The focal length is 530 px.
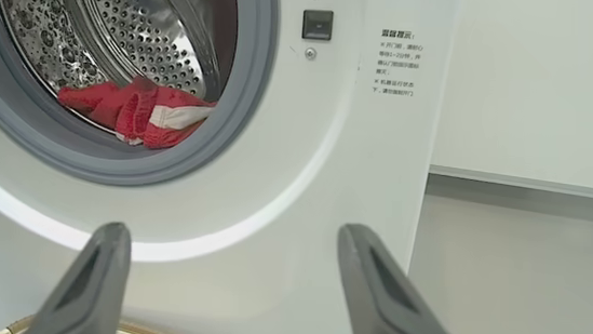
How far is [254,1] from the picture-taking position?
0.402 metres

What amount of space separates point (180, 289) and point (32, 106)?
9.48 inches

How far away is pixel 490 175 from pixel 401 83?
74.1cm

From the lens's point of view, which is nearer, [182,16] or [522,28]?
[182,16]

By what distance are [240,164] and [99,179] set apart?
5.69 inches

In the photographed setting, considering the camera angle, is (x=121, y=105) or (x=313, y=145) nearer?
(x=313, y=145)

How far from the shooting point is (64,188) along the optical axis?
1.670ft

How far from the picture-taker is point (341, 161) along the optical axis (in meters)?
0.427

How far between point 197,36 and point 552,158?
0.676 meters

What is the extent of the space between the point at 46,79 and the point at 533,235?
0.898 m

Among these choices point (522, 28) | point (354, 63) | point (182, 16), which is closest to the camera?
point (354, 63)

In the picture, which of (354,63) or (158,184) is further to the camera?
(158,184)

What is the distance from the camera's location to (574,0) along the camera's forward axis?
925 mm

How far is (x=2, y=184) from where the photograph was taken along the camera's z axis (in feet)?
1.705

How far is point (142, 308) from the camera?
0.536 m

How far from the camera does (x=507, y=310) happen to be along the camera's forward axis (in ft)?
2.784

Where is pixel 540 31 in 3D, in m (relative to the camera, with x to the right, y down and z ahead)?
(0.387, -0.215, 0.951)

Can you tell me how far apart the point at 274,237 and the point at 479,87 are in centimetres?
66.4

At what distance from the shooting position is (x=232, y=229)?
0.486 meters

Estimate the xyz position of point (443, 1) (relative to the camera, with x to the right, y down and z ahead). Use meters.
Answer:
(0.091, -0.105, 0.371)

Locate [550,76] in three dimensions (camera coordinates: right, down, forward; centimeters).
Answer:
(41.7, -14.9, 97.8)

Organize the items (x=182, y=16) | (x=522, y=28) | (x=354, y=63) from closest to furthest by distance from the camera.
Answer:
1. (x=354, y=63)
2. (x=182, y=16)
3. (x=522, y=28)

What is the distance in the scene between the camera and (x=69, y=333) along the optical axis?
7.6 centimetres
